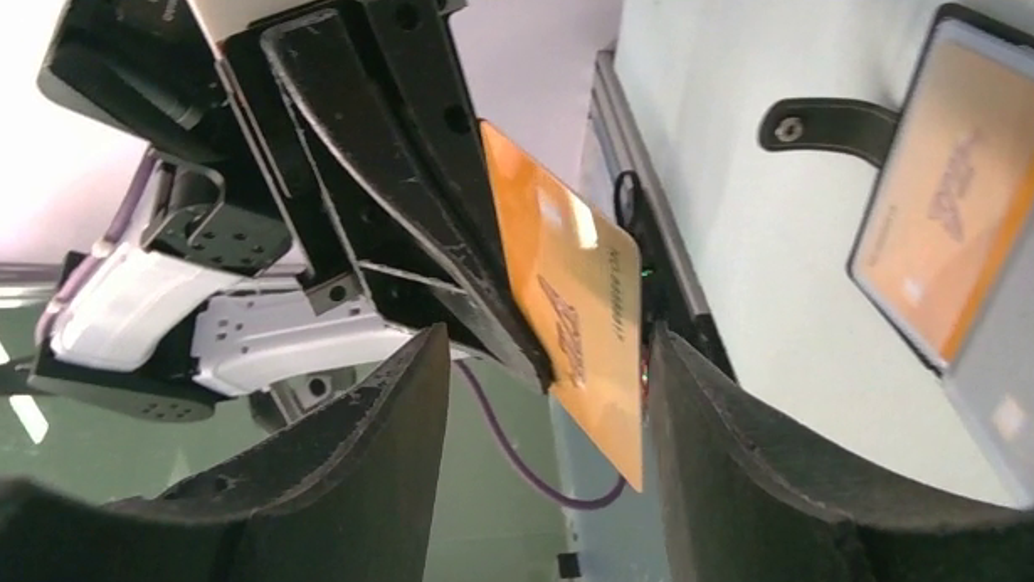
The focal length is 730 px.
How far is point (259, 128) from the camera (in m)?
0.214
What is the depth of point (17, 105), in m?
0.674
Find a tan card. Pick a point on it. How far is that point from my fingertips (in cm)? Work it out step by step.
Where the fingertips would meet: at (546, 340), depth ≈ 14.9 cm
Tan card: at (986, 126), depth ≈ 20.3 cm
Forward = object depth - fingertip depth = 20.3 - 14.9 = 5.4 cm
Right of the fingertips ≈ 12.3 cm
Down from the fingertips ≈ -5.4 cm
Total distance = √(forward² + right² + down²) = √(5.4² + 12.3² + (-5.4)²) = 14.5 cm
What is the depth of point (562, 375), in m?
0.190
